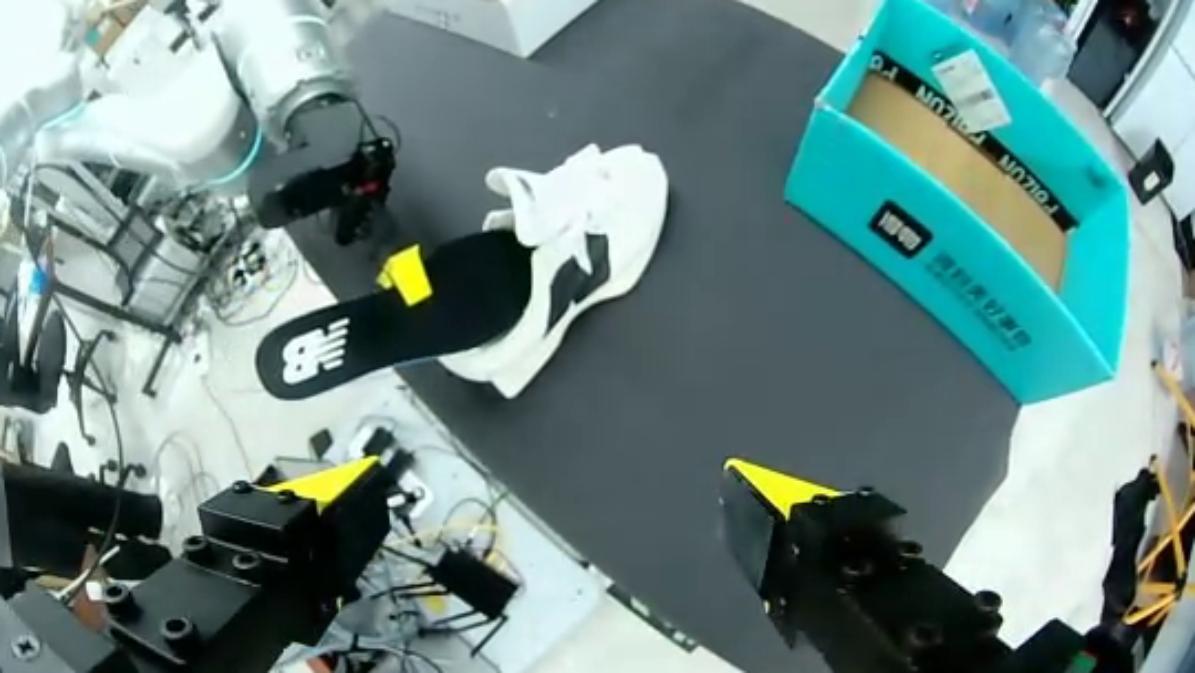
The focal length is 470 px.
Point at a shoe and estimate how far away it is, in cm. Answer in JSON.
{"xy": [589, 218], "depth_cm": 41.1}
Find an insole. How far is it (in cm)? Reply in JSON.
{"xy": [315, 355], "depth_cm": 29.8}
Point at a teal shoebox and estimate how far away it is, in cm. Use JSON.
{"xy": [934, 184], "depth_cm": 27.5}
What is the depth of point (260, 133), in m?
0.374
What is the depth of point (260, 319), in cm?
152.7
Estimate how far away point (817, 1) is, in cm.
153.4
